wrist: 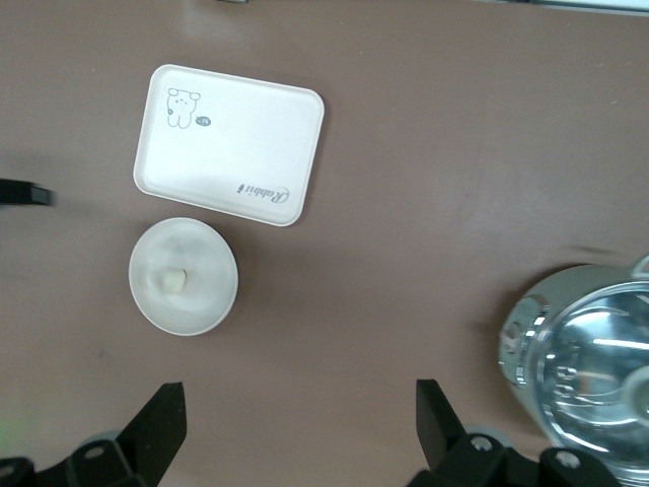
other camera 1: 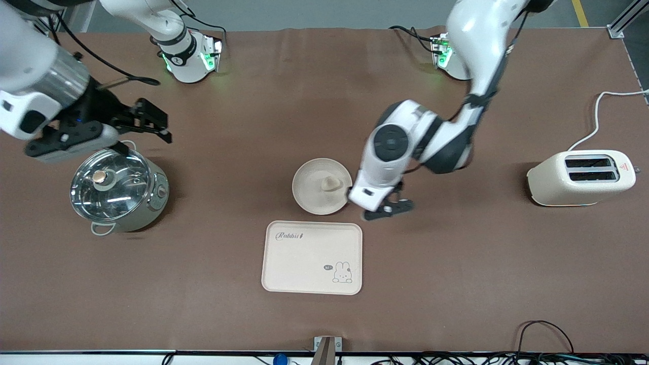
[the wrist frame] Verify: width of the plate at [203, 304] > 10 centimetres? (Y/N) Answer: Y
